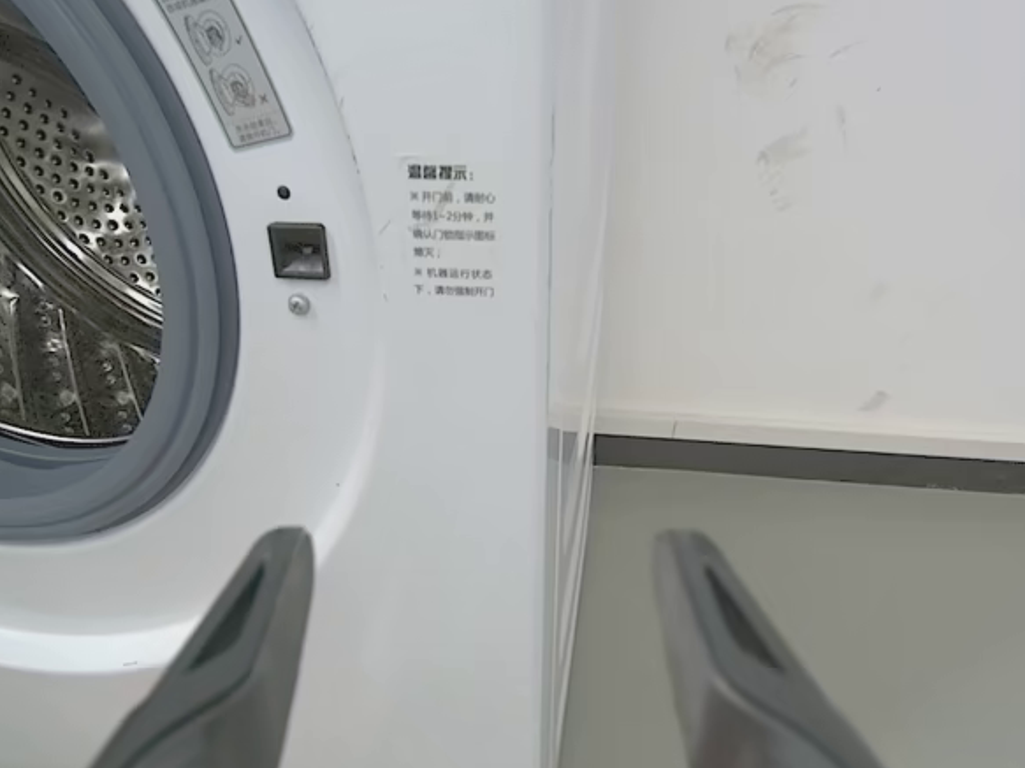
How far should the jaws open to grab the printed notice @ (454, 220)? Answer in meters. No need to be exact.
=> 0.03 m
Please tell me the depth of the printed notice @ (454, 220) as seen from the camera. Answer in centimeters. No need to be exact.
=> 30 cm
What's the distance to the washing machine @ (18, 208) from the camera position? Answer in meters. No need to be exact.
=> 0.77 m
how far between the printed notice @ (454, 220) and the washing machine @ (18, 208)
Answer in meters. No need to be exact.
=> 0.64 m
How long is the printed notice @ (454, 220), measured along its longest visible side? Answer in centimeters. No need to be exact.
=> 5 cm
